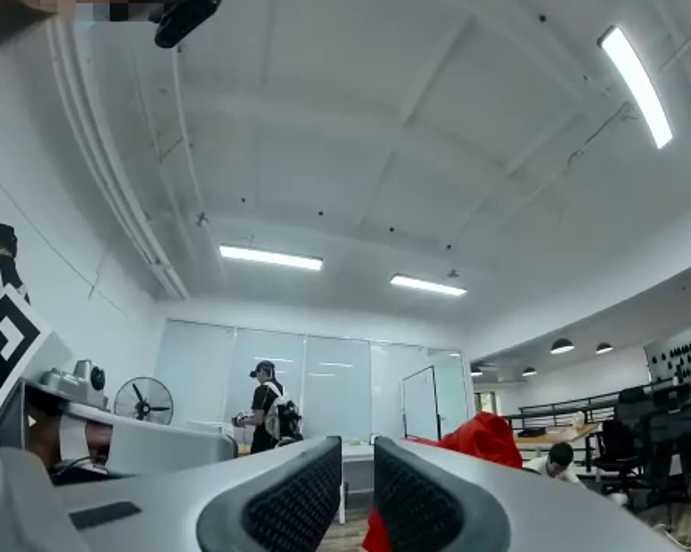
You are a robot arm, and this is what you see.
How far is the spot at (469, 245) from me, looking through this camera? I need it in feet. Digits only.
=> 12.2
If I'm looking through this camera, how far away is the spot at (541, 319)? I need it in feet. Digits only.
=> 9.6
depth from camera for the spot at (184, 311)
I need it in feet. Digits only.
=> 10.7
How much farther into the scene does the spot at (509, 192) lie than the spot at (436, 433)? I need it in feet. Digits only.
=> 2.2
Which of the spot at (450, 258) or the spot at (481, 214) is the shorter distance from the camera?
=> spot at (481, 214)
